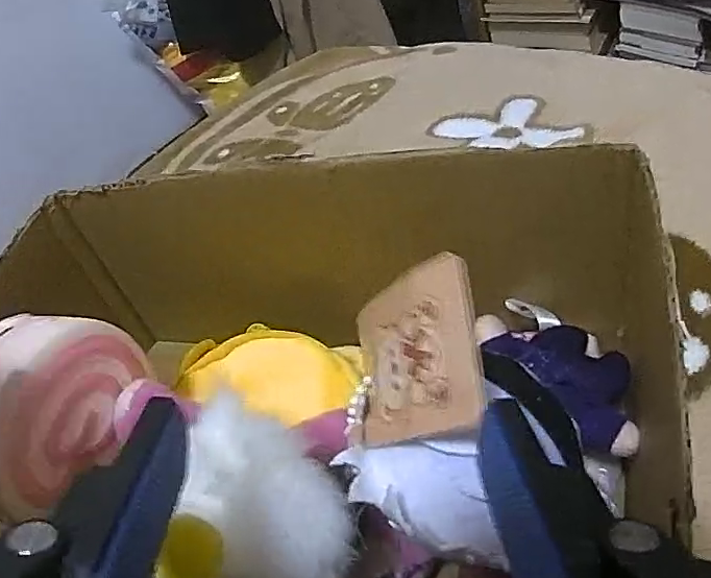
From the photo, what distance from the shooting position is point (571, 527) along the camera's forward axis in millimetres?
83

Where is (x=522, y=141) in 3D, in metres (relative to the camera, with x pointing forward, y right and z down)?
(0.401, 0.109, -0.095)

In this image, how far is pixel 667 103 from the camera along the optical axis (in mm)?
399

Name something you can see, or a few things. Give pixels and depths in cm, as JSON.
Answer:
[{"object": "white fluffy plush", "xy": [267, 494], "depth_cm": 13.8}, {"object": "purple-dressed doll", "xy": [574, 378], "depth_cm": 20.0}]

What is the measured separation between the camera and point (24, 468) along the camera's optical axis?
0.173 m

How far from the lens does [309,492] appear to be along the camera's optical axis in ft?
0.471

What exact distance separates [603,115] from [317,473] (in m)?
0.347

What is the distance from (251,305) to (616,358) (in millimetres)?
159

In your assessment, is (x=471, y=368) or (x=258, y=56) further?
(x=258, y=56)

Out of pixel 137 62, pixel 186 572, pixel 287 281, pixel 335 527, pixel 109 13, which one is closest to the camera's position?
pixel 186 572

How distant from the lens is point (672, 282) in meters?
0.148

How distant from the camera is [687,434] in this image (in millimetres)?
123

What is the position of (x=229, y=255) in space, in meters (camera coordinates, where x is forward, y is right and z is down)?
(0.267, -0.053, -0.014)

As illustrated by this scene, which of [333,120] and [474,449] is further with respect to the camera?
[333,120]

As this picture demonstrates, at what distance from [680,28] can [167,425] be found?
3.633ft

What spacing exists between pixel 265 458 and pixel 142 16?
115.3 centimetres

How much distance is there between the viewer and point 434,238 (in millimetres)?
234

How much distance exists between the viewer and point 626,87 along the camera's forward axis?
1.404ft
